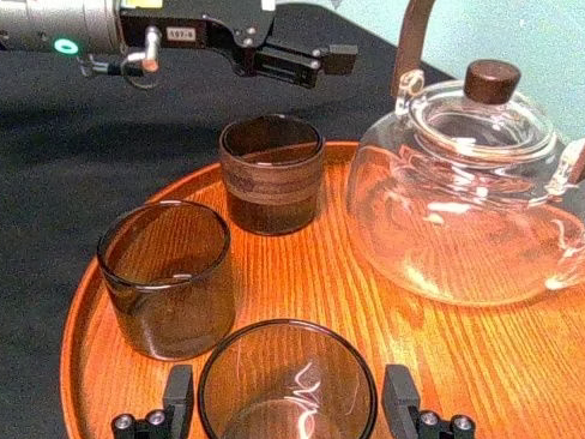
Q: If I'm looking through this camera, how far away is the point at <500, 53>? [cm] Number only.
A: 50.7
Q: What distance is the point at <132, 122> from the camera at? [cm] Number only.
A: 46.5
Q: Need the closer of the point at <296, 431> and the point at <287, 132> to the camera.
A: point at <296, 431>
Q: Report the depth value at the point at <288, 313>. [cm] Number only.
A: 27.5
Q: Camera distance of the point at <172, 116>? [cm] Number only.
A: 47.5
